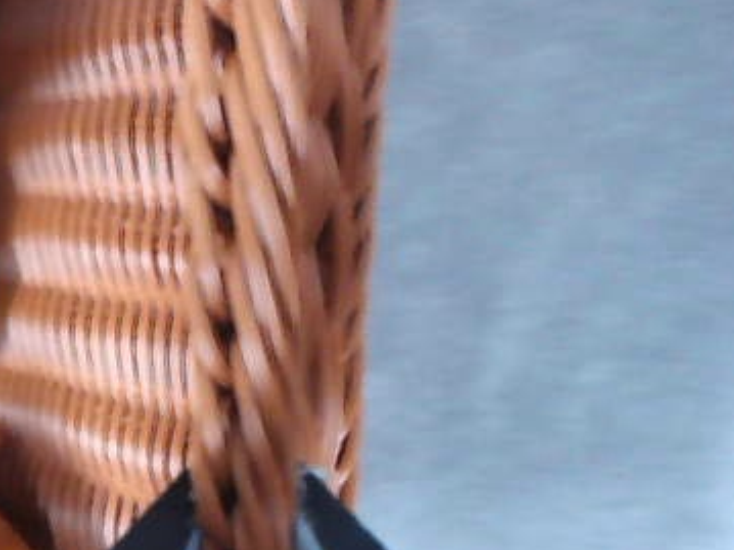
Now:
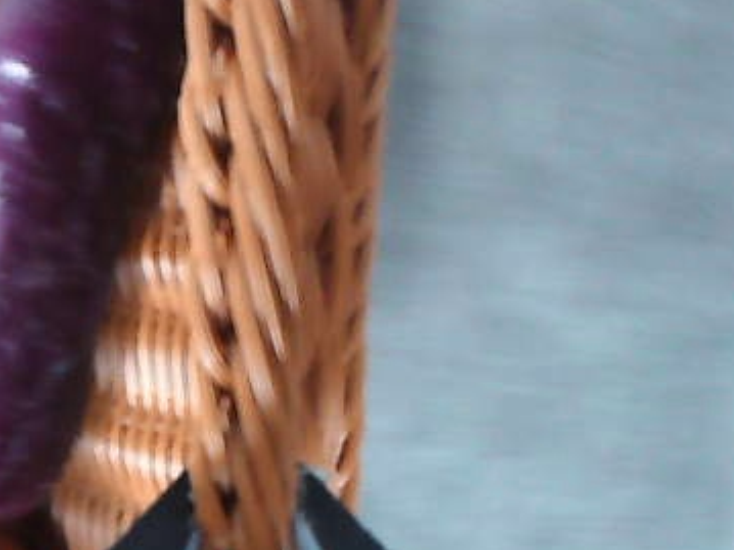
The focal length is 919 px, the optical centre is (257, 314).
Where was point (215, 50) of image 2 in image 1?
moved
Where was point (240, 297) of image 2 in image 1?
moved
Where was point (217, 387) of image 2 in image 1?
moved
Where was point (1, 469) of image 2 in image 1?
moved
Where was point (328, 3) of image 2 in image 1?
moved
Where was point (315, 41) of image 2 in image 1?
moved
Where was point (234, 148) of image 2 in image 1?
moved
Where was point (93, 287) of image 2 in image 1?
moved
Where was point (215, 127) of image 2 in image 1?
moved
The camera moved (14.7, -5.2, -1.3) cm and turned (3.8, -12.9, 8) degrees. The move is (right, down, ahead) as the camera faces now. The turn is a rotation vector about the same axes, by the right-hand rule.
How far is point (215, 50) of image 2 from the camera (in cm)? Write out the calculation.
Same point in image 1: it moved, so can't triangulate
Estimated depth ≈ 10.9 cm
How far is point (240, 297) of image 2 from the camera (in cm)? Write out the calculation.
Same point in image 1: it moved, so can't triangulate
Estimated depth ≈ 10.9 cm
